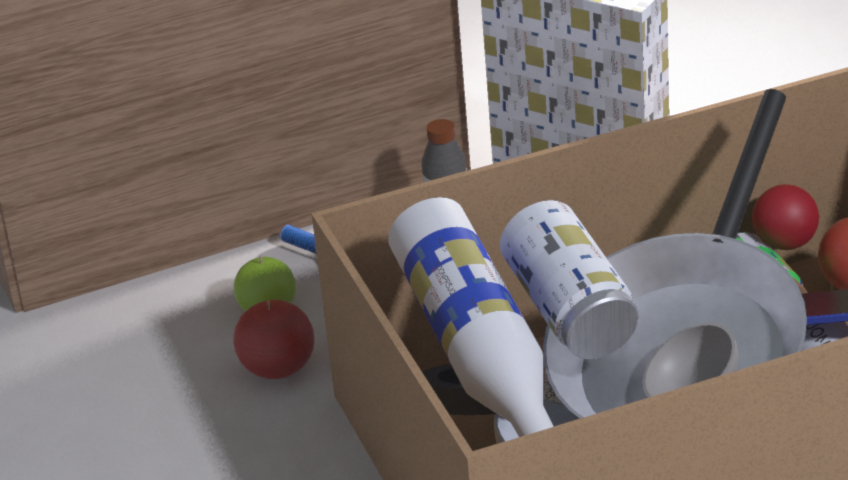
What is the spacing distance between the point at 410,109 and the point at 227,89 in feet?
0.72

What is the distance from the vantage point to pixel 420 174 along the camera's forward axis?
2.59 metres

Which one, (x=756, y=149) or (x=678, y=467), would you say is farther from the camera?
(x=756, y=149)

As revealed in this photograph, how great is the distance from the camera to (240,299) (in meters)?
2.40

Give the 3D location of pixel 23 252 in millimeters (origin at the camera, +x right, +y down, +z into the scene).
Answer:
(-421, 13, 2426)

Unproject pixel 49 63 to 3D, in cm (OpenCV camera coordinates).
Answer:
(-37.8, -17.8, 232.7)

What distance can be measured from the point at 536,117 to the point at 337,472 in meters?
0.50

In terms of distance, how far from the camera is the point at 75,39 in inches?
91.54

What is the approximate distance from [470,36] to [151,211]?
587 mm

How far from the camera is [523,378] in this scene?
1.99m

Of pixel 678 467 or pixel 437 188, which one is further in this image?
pixel 437 188

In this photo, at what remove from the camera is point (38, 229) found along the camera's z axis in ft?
7.94

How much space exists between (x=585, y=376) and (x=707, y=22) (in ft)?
2.83

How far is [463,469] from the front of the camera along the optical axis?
1888 millimetres

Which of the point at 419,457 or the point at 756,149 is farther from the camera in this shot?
the point at 756,149

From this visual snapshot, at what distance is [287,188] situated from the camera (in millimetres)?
2522

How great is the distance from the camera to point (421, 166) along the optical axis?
8.469 ft
